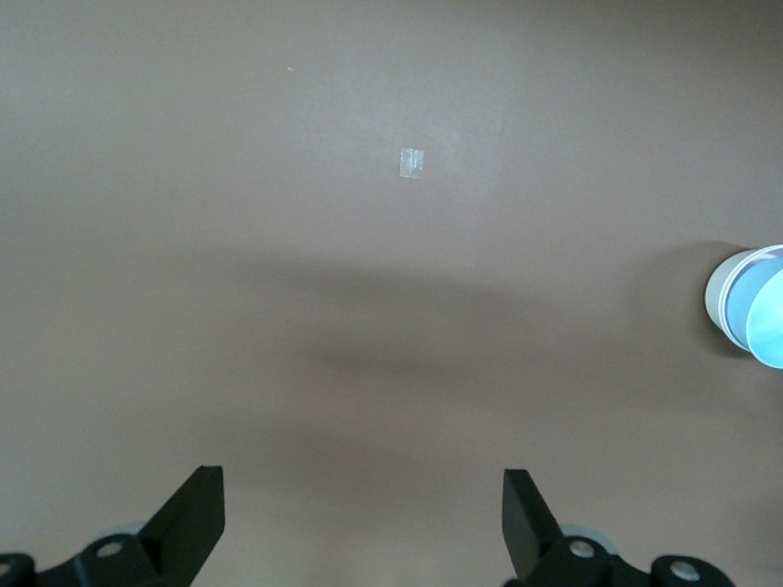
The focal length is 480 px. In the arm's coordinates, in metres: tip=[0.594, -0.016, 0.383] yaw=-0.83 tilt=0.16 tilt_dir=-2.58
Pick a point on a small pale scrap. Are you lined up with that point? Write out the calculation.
Small pale scrap: at (411, 158)
Going straight down, the gripper lands at: (395, 271)
Gap right in the image ≈ 0.019 m
Gap up in the image ≈ 0.123 m
Image right, in the arm's axes = (cos(yaw), sin(yaw)) = (cos(-0.83), sin(-0.83)) = (0.675, -0.738)
Image up, in the arm's axes = (-sin(yaw), cos(yaw)) = (0.738, 0.675)
Move = gap right × image right + gap up × image up = 0.019 × (0.675, -0.738) + 0.123 × (0.738, 0.675) = (0.104, 0.069) m
Target = tip + move = (0.594, -0.016) + (0.104, 0.069) = (0.698, 0.053) m
Length of the move = √(0.104² + 0.069²) = 0.125 m
Lined up (within 0.02 m)? 0.125 ≥ 0.02, so no
